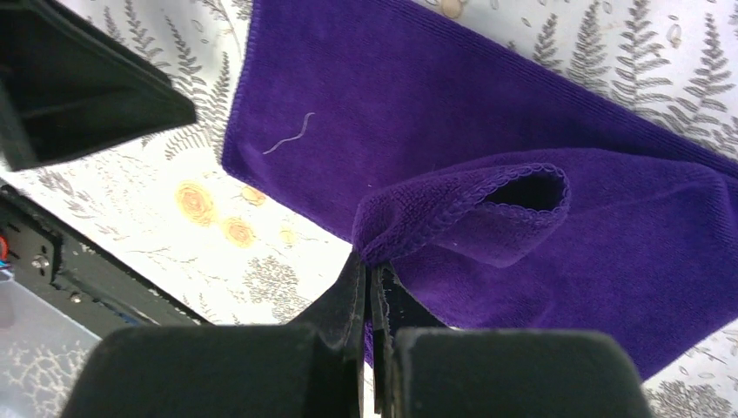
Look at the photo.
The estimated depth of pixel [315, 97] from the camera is 22.3 centimeters.
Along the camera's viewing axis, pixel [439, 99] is 20.3 centimeters out.
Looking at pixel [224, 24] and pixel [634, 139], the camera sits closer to pixel [634, 139].
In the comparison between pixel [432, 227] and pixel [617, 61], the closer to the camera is pixel [432, 227].
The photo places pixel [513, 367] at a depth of 3.1 centimeters.
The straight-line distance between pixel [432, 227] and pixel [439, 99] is 10.2 centimeters.
